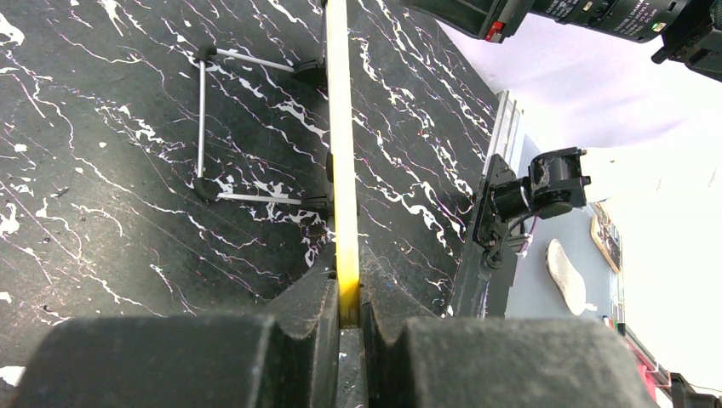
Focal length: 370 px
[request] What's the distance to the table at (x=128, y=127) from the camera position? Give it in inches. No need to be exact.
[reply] 12 in.
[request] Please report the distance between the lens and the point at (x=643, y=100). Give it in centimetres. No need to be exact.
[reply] 69 cm.
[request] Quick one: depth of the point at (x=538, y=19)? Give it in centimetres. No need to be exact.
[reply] 64 cm.
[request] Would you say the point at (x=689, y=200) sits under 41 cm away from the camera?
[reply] No.
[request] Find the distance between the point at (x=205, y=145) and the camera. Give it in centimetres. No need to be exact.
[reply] 34 cm.
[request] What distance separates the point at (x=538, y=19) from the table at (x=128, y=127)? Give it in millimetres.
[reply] 668 mm.
